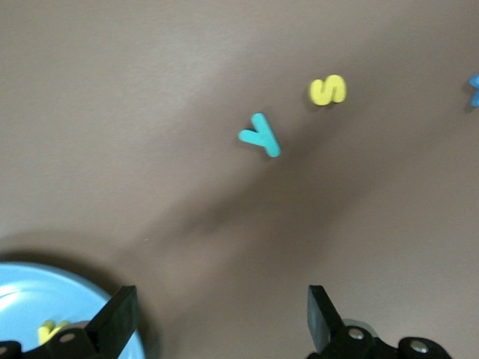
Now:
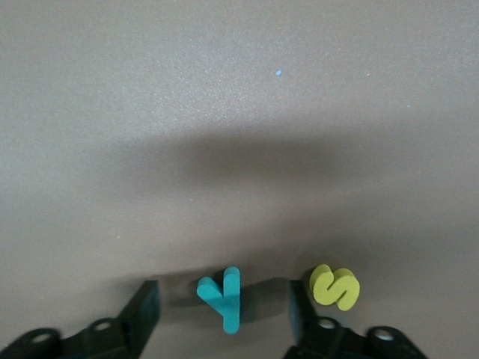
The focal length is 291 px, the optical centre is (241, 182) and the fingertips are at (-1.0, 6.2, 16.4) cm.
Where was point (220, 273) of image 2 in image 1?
[249, 122]
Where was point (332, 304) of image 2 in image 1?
[329, 102]
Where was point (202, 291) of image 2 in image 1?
[243, 136]
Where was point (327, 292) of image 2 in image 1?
[322, 94]
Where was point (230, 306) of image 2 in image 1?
[266, 136]
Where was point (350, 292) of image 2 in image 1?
[339, 86]
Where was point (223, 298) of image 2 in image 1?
[258, 133]
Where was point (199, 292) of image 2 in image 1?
[241, 137]
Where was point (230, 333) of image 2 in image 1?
[275, 156]
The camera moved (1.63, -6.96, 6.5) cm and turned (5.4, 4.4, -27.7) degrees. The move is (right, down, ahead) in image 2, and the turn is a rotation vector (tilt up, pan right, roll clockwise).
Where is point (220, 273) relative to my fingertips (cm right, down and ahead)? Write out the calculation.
Same point in image 1: (249, 122)
Lens distortion: small
With the camera's turn undone = (249, 122) rotated by (-5.4, -4.4, 27.7) degrees = (248, 154)
Shift in y = 154 - 273 = -119 px
Pixels from centre = 154 - 182 = -28 px
Depth = (focal length * move down - pixels from centre * move ahead) / shift = (291 * (-6.96) - (-28) * 6.5) / (-119) = (-2025.36 - (-182)) / (-119) = -1843.36 / (-119) = 15.5 cm
Right of the camera = (x - centre x) * depth / focal length = (220 - 241) * 15.5 / 291 = -1.1 cm
Down from the camera = (y - centre y) * depth / focal length = (273 - 182) * 15.5 / 291 = 4.8 cm
Offset = (right, down, depth) - fingertips = (-1.1, 4.8, 15.5) - (-1.0, 6.2, 16.4) = (-0.1, -1.4, -0.9) cm
Is that point where the fingertips would close? maybe
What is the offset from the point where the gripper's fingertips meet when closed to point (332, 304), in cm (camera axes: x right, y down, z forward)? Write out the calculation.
Same point in image 1: (329, 102)
Lens distortion: small
With the camera's turn undone = (329, 102) rotated by (-5.4, -4.4, 27.7) degrees = (324, 174)
Shift in y = 174 - 304 = -130 px
Pixels from centre = 174 - 182 = -8 px
Depth = (focal length * move down - pixels from centre * move ahead) / shift = (291 * (-6.96) - (-8) * 6.5) / (-130) = (-2025.36 - (-52)) / (-130) = -1973.36 / (-130) = 15.2 cm
Right of the camera = (x - centre x) * depth / focal length = (332 - 241) * 15.2 / 291 = 4.8 cm
Down from the camera = (y - centre y) * depth / focal length = (304 - 182) * 15.2 / 291 = 6.4 cm
Offset = (right, down, depth) - fingertips = (4.8, 6.4, 15.2) - (-1.0, 6.2, 16.4) = (5.8, 0.2, -1.2) cm
Is that point where the fingertips would close? no
